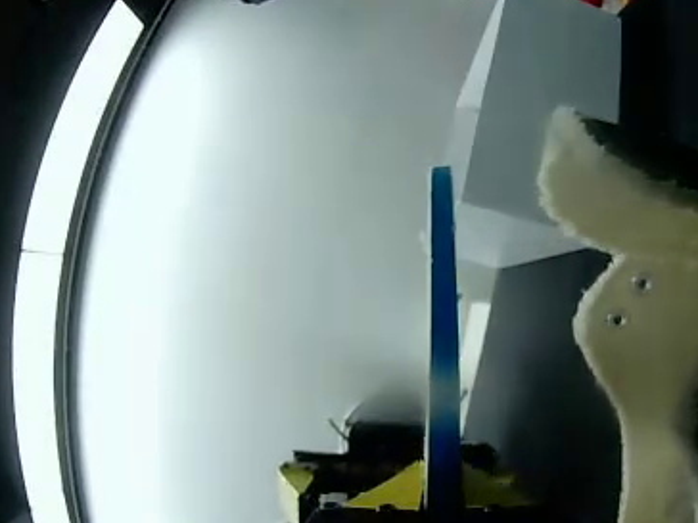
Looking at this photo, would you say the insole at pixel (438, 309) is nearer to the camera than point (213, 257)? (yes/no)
Yes.
